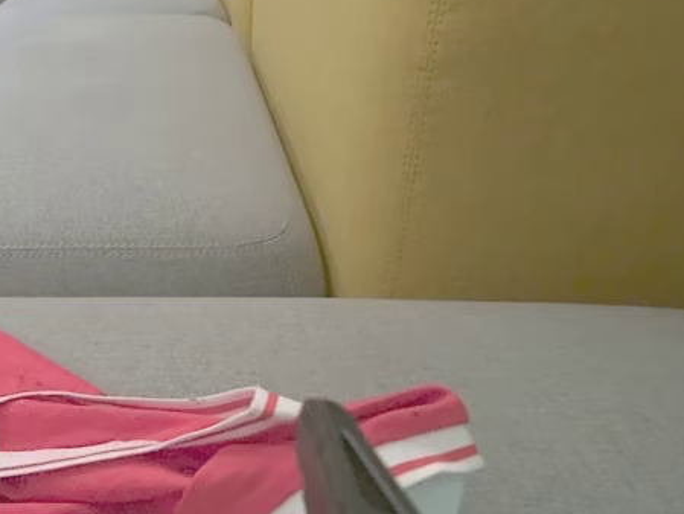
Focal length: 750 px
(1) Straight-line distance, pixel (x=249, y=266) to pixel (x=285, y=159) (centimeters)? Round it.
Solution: Approximately 27 cm.
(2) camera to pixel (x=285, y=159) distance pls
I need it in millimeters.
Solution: Looks like 898 mm.
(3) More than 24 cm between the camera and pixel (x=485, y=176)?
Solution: yes
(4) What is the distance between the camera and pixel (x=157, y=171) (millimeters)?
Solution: Maybe 712 mm.
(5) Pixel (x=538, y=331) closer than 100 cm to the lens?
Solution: yes
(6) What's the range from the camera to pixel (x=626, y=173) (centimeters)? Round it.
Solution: Approximately 61 cm.
